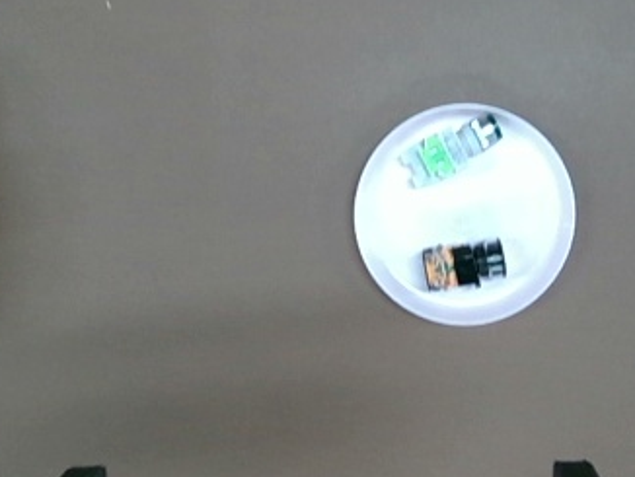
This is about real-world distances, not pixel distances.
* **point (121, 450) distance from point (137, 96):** 0.311 m
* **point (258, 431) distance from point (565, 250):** 0.308 m
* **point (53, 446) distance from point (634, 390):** 0.510 m
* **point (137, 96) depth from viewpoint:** 0.660 m
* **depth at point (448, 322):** 0.633 m
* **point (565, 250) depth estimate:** 0.616 m
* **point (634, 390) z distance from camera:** 0.636 m
